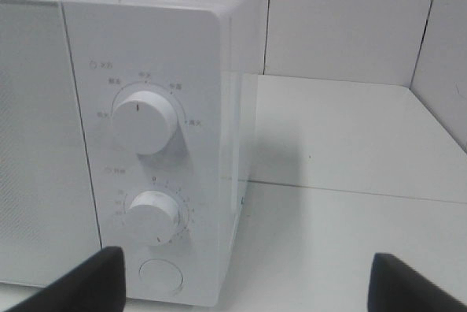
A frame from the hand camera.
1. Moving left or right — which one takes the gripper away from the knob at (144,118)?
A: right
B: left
A
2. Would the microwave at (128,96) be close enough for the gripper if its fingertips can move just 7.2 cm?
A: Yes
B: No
B
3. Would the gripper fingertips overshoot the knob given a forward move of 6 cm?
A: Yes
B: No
B
